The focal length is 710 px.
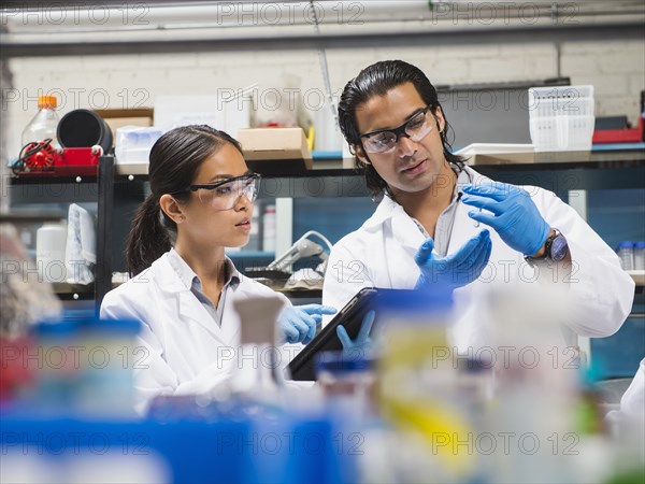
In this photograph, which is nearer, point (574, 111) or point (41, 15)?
point (574, 111)

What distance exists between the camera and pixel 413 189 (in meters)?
1.69

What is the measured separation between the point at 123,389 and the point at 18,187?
2520mm

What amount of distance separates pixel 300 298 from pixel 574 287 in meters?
1.42

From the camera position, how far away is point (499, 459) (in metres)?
0.45

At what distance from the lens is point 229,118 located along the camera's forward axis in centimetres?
292

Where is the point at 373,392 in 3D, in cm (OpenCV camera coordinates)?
(3, 10, 47)

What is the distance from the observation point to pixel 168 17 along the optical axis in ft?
12.7

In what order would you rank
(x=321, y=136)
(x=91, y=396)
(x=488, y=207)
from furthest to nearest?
(x=321, y=136) → (x=488, y=207) → (x=91, y=396)

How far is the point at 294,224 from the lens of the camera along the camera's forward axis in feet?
11.8

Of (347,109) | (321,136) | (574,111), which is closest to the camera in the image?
(347,109)

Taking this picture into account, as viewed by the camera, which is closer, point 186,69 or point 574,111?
point 574,111

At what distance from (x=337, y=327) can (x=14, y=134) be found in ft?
12.2

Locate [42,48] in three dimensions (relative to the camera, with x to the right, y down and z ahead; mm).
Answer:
(-1755, -1210, 4457)

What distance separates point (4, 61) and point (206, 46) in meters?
3.80

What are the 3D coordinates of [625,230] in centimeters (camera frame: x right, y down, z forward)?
(145, -5, 340)

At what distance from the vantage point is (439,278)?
143 centimetres

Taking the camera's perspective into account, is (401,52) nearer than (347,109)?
No

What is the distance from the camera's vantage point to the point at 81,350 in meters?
0.47

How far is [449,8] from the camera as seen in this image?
387 centimetres

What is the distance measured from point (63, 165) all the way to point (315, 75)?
1999 mm

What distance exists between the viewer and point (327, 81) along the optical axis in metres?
4.06

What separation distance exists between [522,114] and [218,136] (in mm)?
1945
